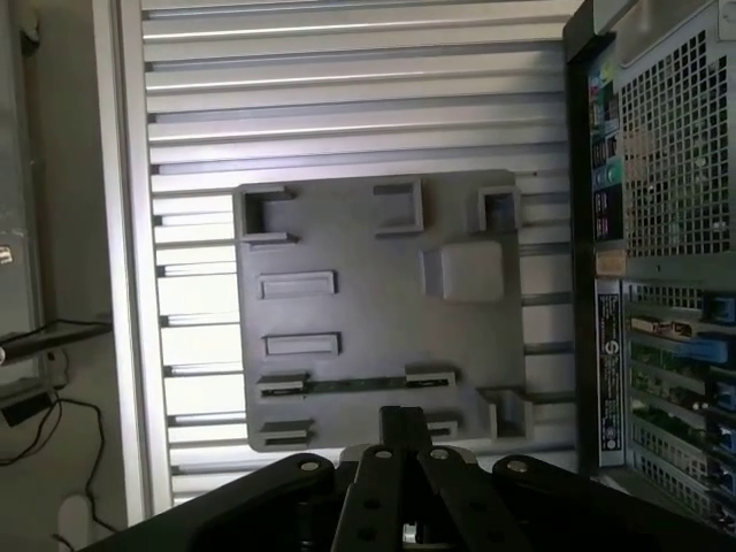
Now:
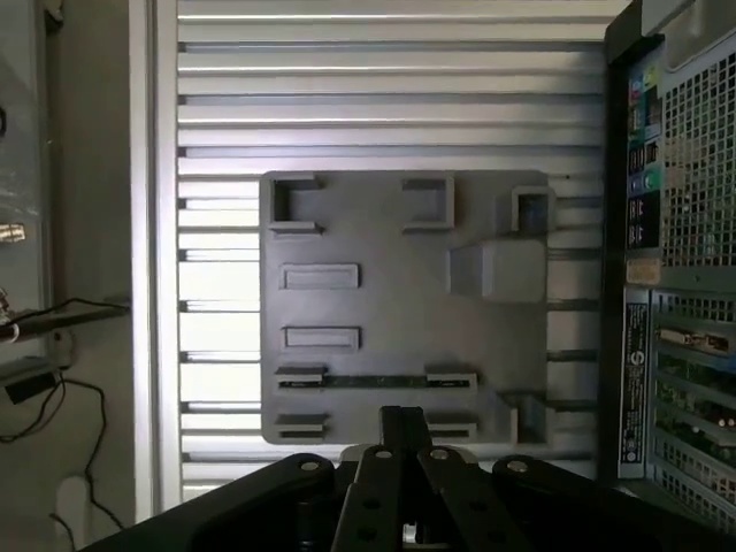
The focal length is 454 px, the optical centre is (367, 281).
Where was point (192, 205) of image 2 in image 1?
[168, 221]
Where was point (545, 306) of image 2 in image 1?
[520, 302]
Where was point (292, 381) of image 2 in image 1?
[275, 389]
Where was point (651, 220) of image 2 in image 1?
[615, 212]
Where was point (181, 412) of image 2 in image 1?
[168, 426]
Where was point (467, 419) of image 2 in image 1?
[448, 417]
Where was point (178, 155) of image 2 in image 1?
[151, 173]
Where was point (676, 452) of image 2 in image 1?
[652, 438]
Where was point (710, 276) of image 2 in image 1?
[669, 265]
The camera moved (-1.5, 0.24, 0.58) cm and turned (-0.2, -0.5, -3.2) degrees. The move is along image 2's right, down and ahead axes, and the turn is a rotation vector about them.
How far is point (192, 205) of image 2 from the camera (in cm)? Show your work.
Match in image 1: (168, 221)
Lens distortion: small
With the camera's turn undone = (168, 221) rotated by (0.2, 0.5, 3.2) degrees = (176, 209)
Shift in x = 176 - 192 = -16 px
Pixels from centre = 176 - 367 = -191 px
Depth = (focal length * move right - pixels from centre * move ahead) / shift = (454 * (-1.5) - (-191) * 0.58) / (-16) = (-681 - (-110.78)) / (-16) = -570.22 / (-16) = 35.6 cm
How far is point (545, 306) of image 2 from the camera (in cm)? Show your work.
Match in image 1: (520, 302)
Lens distortion: small
With the camera's turn undone = (520, 302) rotated by (0.2, 0.5, 3.2) degrees = (523, 309)
Shift in x = 523 - 545 = -22 px
Pixels from centre = 523 - 367 = 156 px
Depth = (focal length * move right - pixels from centre * move ahead) / shift = (454 * (-1.5) - 156 * 0.58) / (-22) = (-681 - 90.48) / (-22) = -771.48 / (-22) = 35.1 cm
